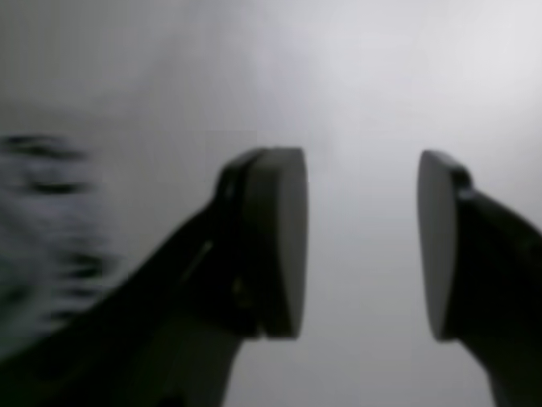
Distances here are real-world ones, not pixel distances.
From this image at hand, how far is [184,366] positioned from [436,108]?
0.298 metres

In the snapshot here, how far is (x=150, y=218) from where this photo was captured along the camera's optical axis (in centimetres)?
30.0

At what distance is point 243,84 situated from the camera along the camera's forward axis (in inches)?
12.85

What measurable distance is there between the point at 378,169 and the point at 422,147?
0.129 ft

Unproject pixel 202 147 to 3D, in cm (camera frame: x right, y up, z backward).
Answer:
(-4.3, 3.7, -31.3)

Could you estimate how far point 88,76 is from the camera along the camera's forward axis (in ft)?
1.075

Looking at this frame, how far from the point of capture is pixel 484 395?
0.879 ft

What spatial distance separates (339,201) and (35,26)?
23.6 cm

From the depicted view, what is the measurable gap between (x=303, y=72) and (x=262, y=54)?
0.032 m

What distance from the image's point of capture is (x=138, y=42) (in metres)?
0.335

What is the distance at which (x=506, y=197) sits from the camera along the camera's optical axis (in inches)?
11.90

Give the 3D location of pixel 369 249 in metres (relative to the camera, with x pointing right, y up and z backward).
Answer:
(0.067, -0.031, -0.294)

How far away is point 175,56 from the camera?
0.332 metres

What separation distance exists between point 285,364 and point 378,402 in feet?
0.209

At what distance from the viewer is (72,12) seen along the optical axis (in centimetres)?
34.1

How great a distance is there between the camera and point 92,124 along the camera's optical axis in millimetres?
318

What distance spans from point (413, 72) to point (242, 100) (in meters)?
0.132

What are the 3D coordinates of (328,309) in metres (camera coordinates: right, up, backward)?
(0.038, -0.069, -0.285)
